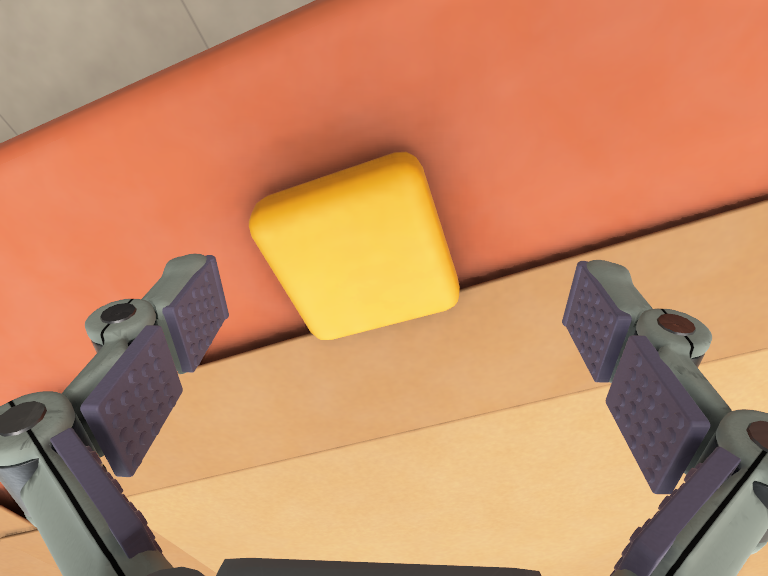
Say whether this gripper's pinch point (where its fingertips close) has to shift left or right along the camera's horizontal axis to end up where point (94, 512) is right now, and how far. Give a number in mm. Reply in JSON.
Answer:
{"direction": "left", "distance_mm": 47}

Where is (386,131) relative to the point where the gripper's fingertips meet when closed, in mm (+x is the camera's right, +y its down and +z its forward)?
(-2, -83, 101)

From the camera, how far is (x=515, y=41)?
8.44 inches

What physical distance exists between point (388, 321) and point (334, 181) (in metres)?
0.092

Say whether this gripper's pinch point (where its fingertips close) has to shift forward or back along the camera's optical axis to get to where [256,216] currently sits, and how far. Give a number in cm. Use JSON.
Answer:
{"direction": "forward", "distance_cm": 10.1}

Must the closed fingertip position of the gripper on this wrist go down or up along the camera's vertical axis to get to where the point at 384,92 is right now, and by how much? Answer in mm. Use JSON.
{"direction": "up", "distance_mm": 99}

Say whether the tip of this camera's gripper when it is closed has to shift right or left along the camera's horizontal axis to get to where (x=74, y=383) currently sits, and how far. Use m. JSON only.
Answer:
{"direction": "left", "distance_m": 0.066}

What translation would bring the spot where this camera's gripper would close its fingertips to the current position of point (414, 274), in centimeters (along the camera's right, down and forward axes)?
(1.4, -0.8, 11.5)

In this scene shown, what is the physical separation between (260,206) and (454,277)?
117mm

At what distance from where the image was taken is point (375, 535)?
1.618 feet

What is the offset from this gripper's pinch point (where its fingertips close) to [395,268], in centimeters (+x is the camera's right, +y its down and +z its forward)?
(0.3, -1.1, 11.3)

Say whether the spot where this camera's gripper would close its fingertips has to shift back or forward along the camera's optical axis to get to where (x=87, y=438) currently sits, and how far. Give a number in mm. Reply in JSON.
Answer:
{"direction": "back", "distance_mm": 49}

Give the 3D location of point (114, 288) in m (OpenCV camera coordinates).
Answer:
(-0.183, 0.000, 0.308)

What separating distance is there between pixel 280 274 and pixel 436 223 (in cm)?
9.2

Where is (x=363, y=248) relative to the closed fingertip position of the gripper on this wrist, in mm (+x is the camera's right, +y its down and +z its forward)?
(-14, -21, 105)

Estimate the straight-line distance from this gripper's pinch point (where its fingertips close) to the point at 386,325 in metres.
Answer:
0.146

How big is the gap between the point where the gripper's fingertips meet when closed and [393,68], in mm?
135

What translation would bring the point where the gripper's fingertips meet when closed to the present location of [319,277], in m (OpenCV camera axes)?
(-0.040, -0.006, 0.117)

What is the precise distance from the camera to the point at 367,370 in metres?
0.335

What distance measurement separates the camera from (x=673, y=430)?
87mm
